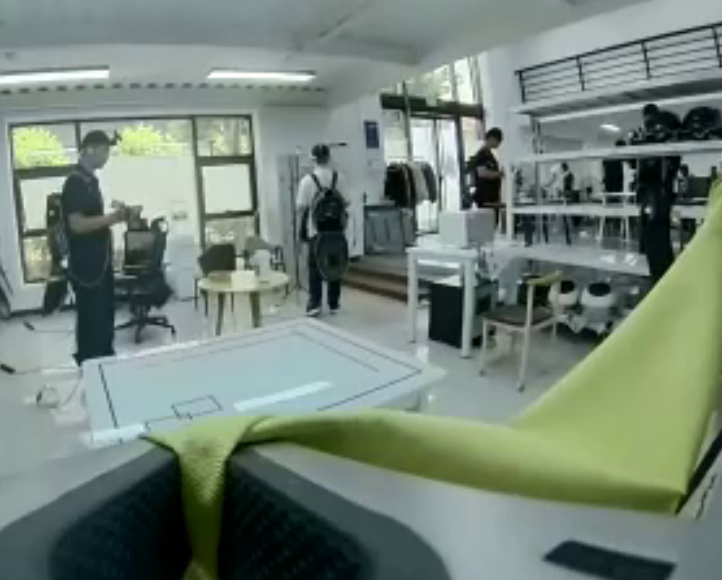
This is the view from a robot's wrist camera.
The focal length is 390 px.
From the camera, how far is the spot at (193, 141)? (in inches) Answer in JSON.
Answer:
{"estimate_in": 235.0}
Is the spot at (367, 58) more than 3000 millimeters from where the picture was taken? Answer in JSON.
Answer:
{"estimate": true}
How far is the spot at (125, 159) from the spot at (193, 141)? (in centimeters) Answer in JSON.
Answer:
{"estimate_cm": 121.3}
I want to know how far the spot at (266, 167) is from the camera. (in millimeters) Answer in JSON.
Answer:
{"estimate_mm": 6692}
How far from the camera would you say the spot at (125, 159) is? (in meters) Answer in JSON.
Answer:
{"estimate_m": 5.392}
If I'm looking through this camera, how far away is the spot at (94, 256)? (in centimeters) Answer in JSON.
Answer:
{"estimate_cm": 254.4}
